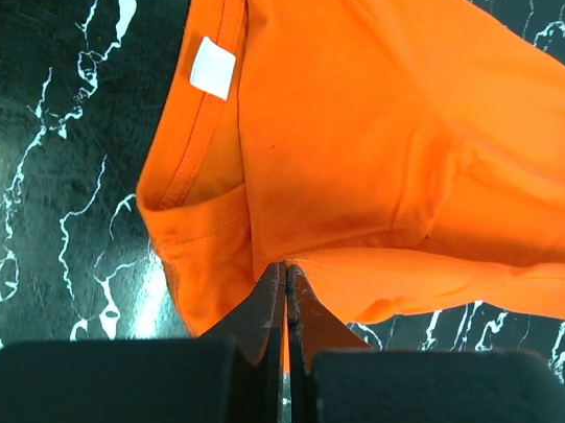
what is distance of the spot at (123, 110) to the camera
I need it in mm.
Around 222 millimeters.
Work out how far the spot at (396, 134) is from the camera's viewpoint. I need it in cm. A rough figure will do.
Around 29 centimeters.
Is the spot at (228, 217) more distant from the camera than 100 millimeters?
Yes.
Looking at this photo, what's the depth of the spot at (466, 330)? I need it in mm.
It's roughly 359 millimeters from the lens.
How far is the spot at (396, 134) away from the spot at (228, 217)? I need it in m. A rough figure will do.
I get 0.13 meters.
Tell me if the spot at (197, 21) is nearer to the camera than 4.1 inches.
No.
